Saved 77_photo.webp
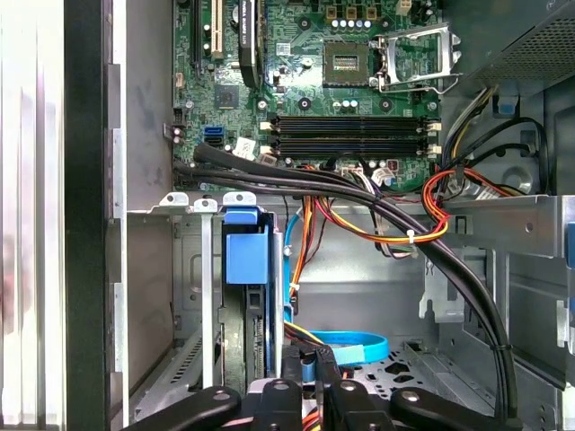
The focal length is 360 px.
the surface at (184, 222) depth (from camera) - 336 mm.
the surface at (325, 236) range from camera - 343 mm.
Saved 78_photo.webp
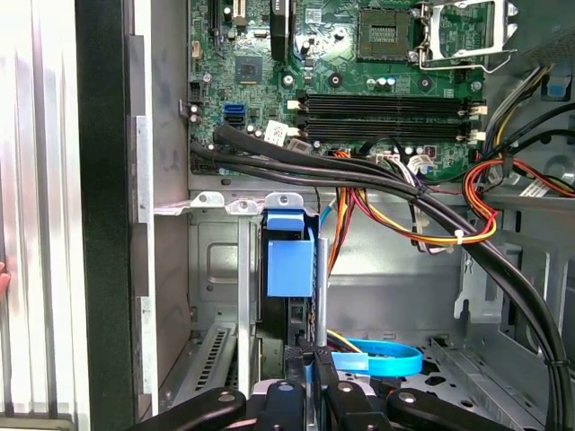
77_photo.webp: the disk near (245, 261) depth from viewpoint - 185 mm.
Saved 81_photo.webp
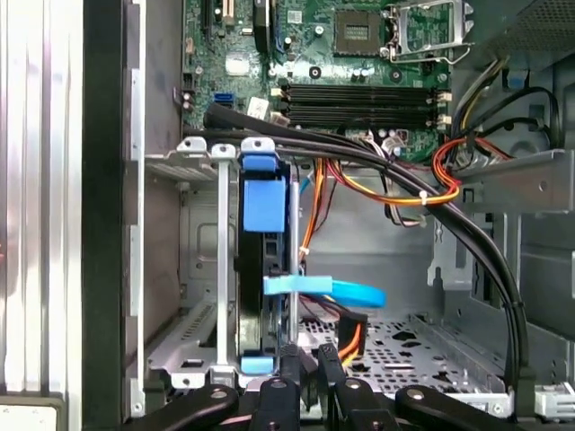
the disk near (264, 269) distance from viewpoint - 189 mm.
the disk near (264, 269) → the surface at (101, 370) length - 91 mm.
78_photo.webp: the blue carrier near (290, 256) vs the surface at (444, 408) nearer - The surface at (444, 408).
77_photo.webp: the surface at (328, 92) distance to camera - 324 mm.
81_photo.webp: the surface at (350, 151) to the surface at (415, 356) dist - 156 mm.
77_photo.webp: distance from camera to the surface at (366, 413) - 92 mm.
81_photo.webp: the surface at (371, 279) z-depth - 346 mm.
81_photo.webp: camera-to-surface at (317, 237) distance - 343 mm.
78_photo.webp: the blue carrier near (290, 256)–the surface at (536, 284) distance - 187 mm.
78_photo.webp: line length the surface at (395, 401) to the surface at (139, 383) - 112 mm.
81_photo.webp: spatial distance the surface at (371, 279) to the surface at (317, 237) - 67 mm.
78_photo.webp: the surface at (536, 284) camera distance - 239 mm.
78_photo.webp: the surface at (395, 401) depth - 101 mm.
